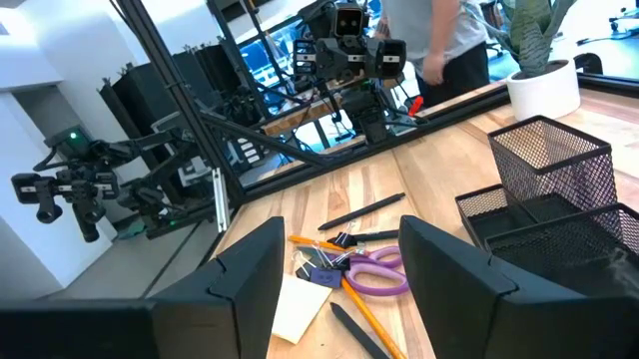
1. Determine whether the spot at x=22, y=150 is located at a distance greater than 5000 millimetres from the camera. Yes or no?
No.
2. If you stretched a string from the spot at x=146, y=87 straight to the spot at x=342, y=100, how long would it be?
That's roughly 2705 millimetres.
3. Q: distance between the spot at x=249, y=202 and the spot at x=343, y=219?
They're about 339 millimetres apart.
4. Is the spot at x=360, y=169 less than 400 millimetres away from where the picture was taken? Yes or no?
No.
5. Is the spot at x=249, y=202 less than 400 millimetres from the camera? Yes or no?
No.
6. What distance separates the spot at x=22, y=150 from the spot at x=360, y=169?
That's roughly 3632 millimetres.
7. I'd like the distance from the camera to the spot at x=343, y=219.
I'd estimate 507 millimetres.
